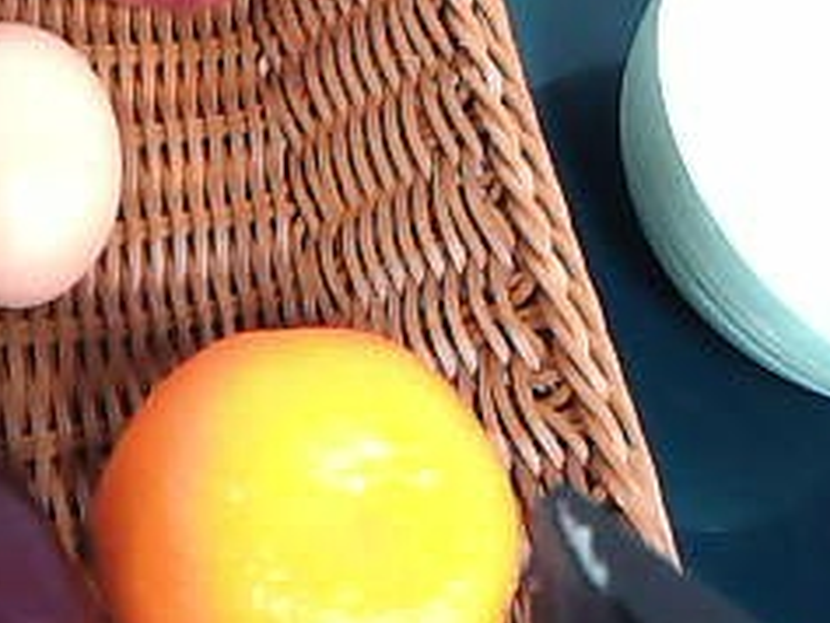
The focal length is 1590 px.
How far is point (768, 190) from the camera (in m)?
0.42
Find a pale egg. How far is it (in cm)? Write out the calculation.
Position in the image: (12, 127)
Edges: (12, 26), (12, 306)
Size in pixels = 306 − 26 = 280 px
Physical size ≈ 5.7 cm
Depth = focal length × physical size ÷ size in pixels = 1590 × 5.7 ÷ 280 = 32.4 cm
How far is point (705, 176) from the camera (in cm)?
35.0
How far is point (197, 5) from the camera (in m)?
0.36
